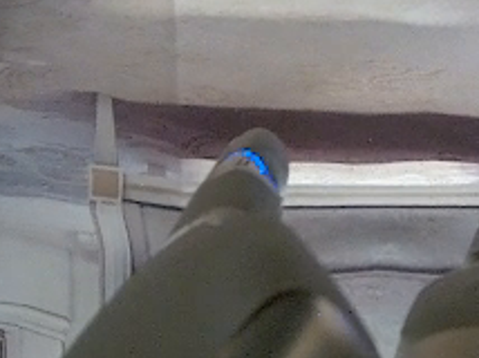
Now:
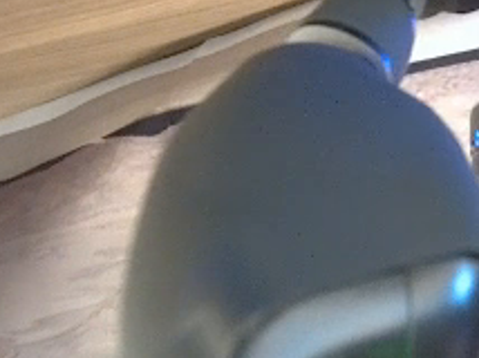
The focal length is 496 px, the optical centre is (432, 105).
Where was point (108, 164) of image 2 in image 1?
out of view
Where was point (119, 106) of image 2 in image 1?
out of view
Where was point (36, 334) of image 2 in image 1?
out of view
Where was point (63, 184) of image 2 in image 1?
out of view
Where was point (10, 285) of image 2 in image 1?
out of view
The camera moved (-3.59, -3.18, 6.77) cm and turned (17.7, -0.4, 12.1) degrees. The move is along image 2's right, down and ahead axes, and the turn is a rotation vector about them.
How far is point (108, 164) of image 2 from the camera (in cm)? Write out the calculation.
Match in image 1: out of view, so can't triangulate
Estimated depth ≈ 29.0 cm
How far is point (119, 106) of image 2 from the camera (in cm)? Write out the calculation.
Match in image 1: out of view, so can't triangulate
Estimated depth ≈ 30.5 cm
